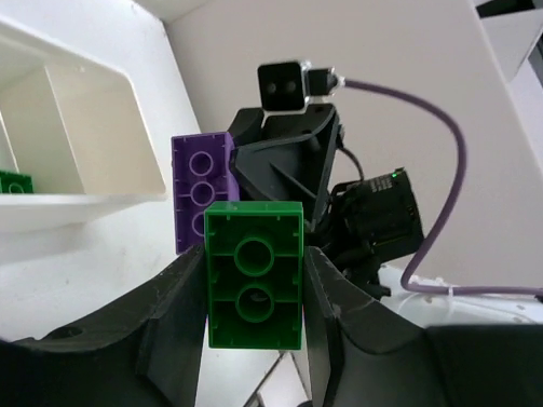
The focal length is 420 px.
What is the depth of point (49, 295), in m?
0.364
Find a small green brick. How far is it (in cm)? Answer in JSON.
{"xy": [7, 182], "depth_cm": 33.9}
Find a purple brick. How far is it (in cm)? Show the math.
Position in the image: (203, 177)
Edges: (174, 194), (238, 191)
Size in the image = √((238 - 174)² + (194 - 191)²) = 64 px
Real size ≈ 3.4 cm
Depth = focal length × real size / size in the image = 420 × 3.4 / 64 = 22.3 cm
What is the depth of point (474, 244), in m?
0.743
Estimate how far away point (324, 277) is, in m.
0.109
